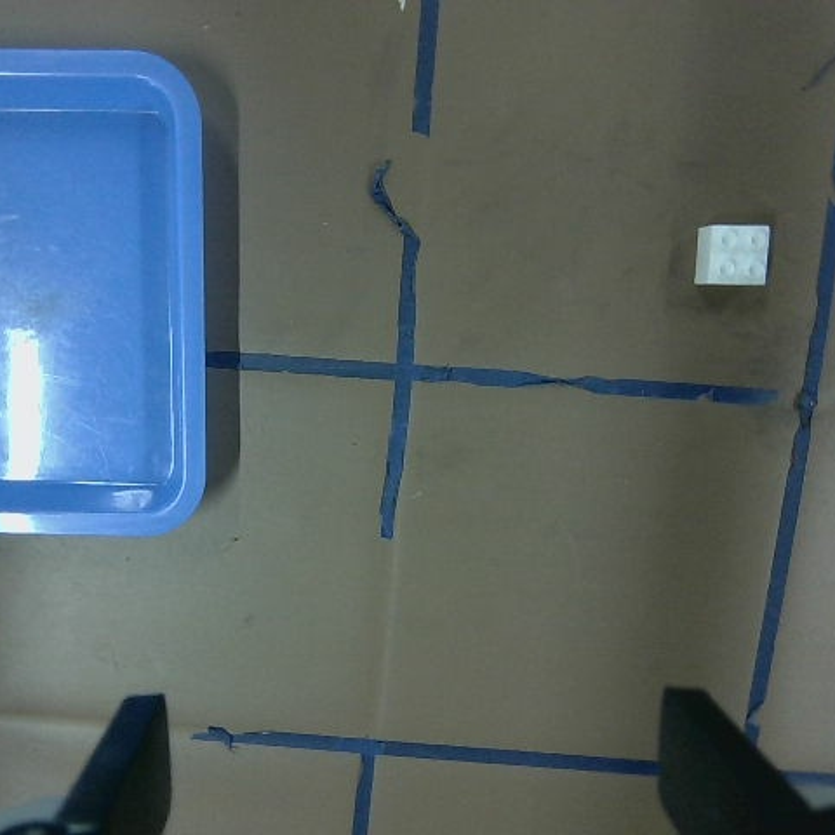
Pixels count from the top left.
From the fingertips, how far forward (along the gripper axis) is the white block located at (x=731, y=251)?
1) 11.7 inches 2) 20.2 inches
1) 11.7 inches
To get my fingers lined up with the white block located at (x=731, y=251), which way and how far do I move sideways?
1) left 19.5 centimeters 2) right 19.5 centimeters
2) right 19.5 centimeters
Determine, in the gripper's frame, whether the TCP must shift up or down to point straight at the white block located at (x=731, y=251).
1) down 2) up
2) up
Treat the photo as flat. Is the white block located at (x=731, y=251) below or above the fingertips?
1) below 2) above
2) above
